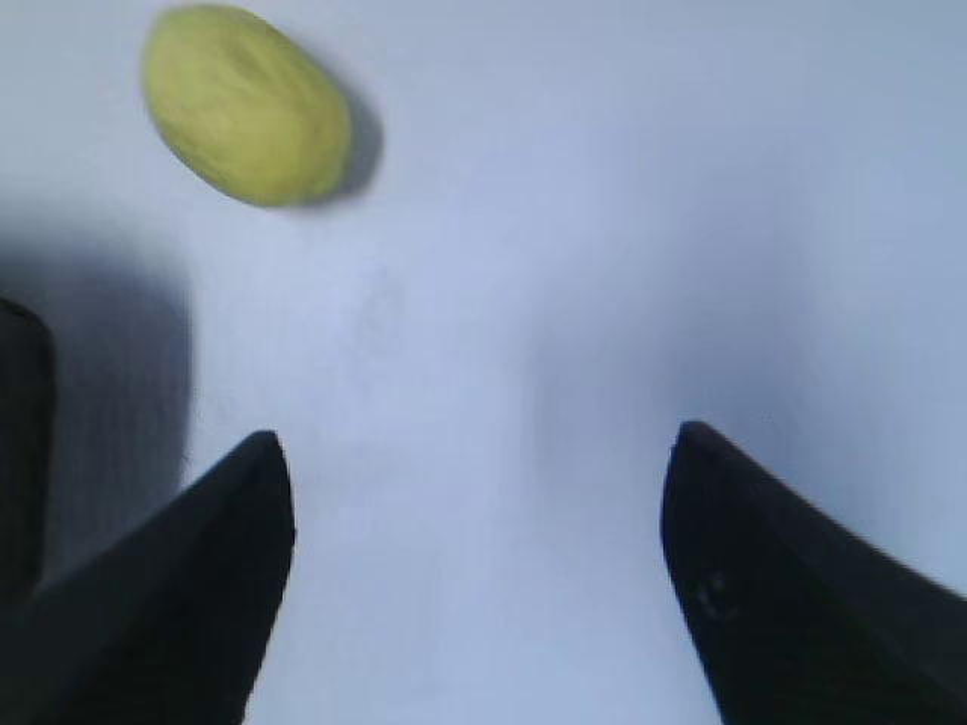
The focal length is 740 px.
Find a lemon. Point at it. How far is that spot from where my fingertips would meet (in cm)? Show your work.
Where the fingertips would meet: at (479, 490), depth ≈ 12.1 cm
Lemon: at (250, 103), depth ≈ 23.4 cm
Ahead = object depth − fingertip depth = 23.4 − 12.1 = 11.3 cm
Right of the fingertips ≈ -7.3 cm
Down from the fingertips ≈ -9.8 cm
Straight-line distance = √(ahead² + right² + down²) = √(11.3² + (-7.3)² + (-9.8)²) = 16.6 cm
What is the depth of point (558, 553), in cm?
31.0
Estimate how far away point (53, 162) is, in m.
0.29
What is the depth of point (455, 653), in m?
0.32
